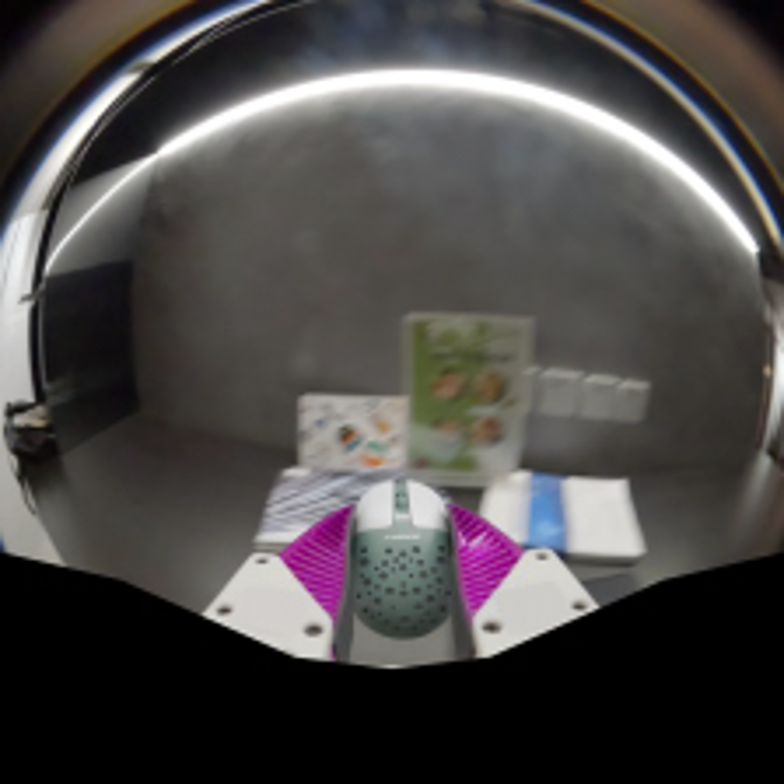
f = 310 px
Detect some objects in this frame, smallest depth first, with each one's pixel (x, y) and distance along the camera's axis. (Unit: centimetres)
- white and blue packet: [575, 516], 42.2 cm
- striped cloth: [299, 498], 48.3 cm
- white wall socket: [631, 397], 52.8 cm
- white wall socket: [600, 393], 54.2 cm
- white wall socket: [558, 393], 56.0 cm
- white wall socket: [530, 379], 56.5 cm

